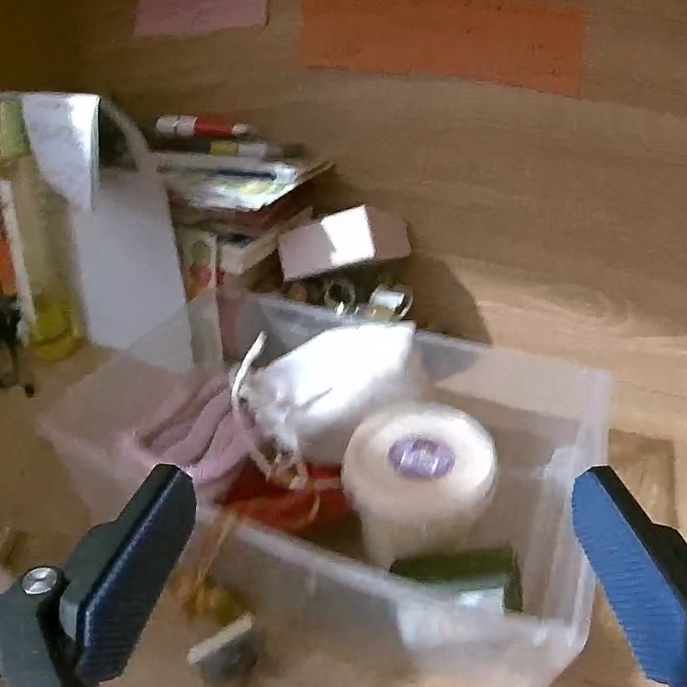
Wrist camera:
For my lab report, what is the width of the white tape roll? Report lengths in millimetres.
roughly 66 mm

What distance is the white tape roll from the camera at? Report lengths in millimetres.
roughly 219 mm

